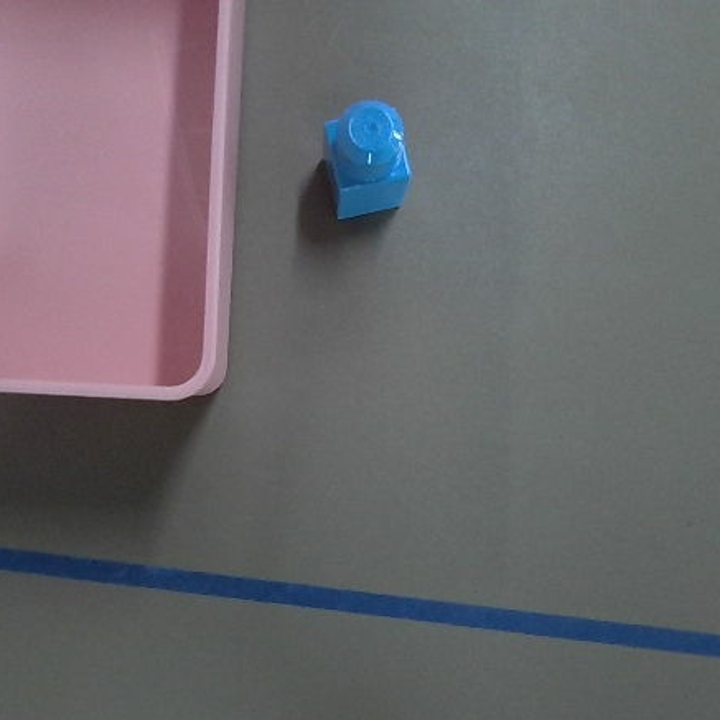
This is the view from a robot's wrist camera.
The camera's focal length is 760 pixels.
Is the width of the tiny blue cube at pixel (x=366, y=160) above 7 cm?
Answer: No.
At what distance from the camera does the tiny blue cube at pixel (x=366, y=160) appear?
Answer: 30.3 cm.
